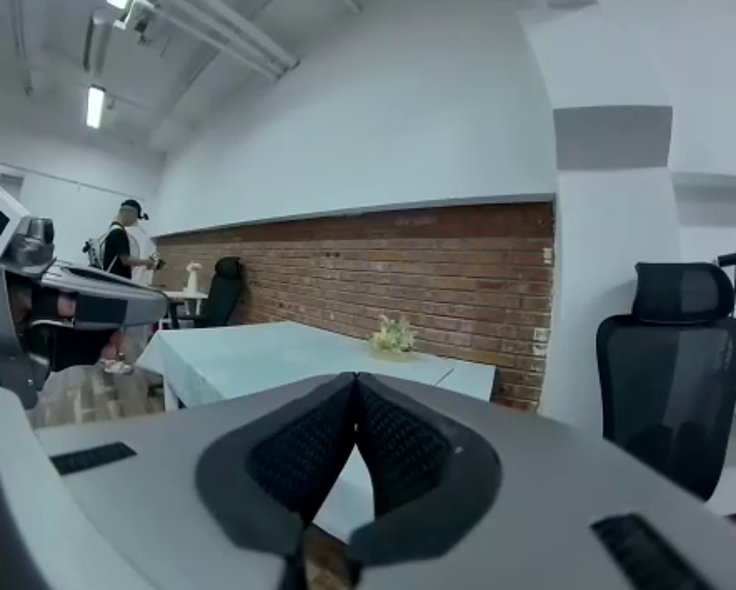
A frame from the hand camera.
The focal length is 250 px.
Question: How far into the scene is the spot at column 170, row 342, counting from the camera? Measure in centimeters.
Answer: 82.8 centimetres

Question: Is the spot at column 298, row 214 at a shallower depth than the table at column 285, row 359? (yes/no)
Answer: No

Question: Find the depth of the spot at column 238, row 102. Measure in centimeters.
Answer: 197.4 centimetres

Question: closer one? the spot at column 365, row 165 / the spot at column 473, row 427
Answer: The spot at column 473, row 427

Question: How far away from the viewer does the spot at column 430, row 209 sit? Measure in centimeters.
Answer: 110.8 centimetres

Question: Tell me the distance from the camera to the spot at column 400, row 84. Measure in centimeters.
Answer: 101.9 centimetres

